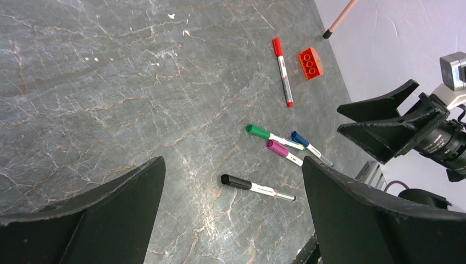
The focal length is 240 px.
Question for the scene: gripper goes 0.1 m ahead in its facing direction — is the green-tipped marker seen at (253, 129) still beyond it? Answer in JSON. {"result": true}
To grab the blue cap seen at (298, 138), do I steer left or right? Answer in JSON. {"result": "right"}
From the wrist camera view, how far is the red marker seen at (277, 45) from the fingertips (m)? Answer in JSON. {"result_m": 0.362}
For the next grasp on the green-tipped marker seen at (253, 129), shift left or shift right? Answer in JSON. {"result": "right"}
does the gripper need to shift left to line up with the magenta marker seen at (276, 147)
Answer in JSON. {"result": false}
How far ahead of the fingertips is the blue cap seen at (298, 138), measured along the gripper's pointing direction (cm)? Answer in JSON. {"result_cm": 17.2}
